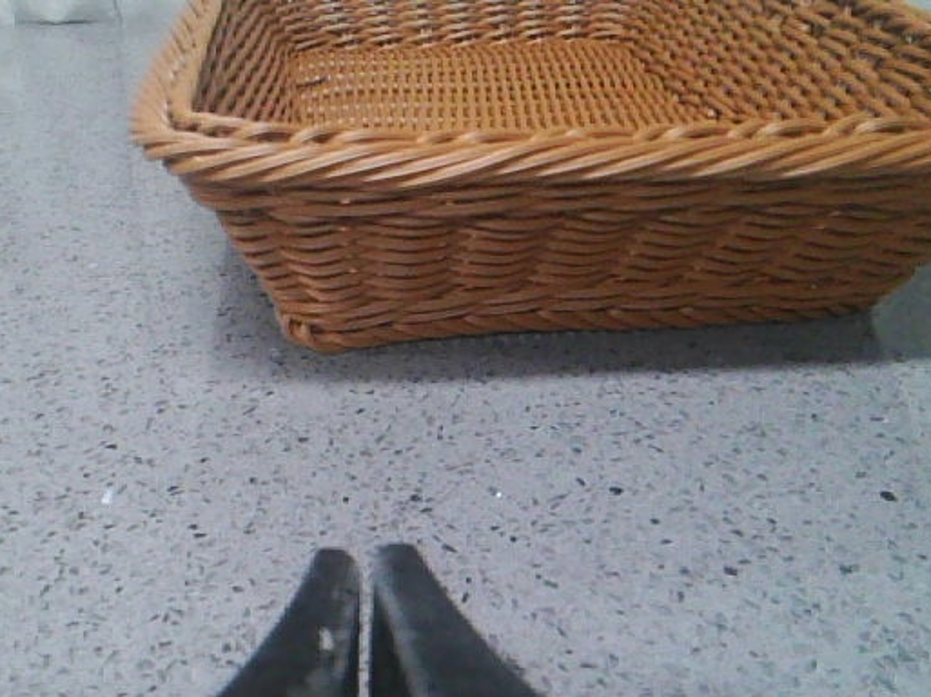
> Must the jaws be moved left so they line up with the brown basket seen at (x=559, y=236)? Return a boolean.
false
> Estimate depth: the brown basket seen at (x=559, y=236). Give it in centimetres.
20.7 centimetres
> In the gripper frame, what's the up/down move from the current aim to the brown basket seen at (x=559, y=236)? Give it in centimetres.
up: 3.5 centimetres
